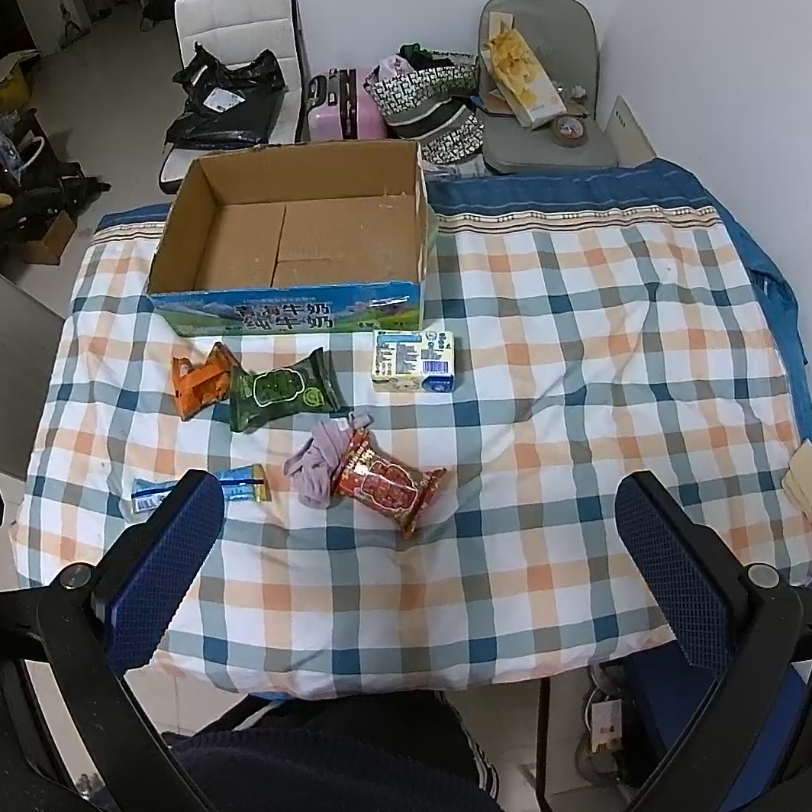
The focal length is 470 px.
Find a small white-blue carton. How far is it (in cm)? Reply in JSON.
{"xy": [414, 361], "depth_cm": 52.2}
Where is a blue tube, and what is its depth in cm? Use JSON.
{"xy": [240, 483], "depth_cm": 46.9}
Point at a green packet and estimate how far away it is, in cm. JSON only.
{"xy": [282, 390], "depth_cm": 50.3}
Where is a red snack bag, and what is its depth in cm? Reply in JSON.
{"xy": [387, 481], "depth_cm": 47.6}
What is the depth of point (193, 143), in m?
1.197
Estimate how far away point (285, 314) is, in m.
0.536
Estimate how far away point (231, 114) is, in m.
1.212
